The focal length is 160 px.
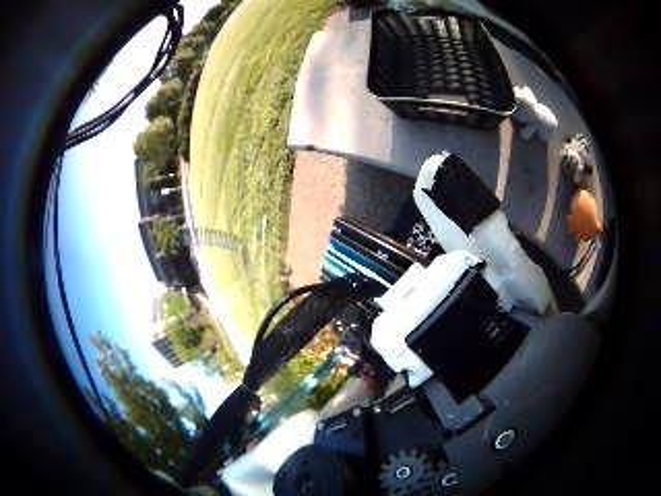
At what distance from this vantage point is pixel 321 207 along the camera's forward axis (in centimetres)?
129.0

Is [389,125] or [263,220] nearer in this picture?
[389,125]

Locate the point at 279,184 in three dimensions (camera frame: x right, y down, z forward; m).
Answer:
(-0.504, -0.614, 1.518)

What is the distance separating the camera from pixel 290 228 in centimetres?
164.7

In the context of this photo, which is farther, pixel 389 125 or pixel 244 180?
pixel 244 180

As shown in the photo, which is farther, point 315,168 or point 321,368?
point 315,168

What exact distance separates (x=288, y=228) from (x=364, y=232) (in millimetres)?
1478

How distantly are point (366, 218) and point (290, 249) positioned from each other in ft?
3.339

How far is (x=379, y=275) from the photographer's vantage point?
29.3 cm

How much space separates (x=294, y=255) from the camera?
174.3 cm

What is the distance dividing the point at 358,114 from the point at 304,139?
0.241 m

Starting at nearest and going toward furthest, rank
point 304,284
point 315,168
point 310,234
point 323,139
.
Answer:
point 323,139, point 315,168, point 310,234, point 304,284

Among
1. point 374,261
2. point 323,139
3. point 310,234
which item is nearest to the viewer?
point 374,261

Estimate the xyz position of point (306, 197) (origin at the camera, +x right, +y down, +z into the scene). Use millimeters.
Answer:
(-197, -421, 1359)

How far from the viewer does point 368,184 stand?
38.42 inches

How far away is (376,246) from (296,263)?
1.567 metres

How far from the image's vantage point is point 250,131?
163.6 cm

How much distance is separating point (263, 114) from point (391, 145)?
185.7cm

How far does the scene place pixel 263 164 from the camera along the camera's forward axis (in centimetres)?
162.6

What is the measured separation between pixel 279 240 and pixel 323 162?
3.468ft

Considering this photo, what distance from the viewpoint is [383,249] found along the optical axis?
10.99 inches

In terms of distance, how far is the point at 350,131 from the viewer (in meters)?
0.417

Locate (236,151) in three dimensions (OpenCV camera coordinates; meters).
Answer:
(-1.468, -1.475, 2.037)
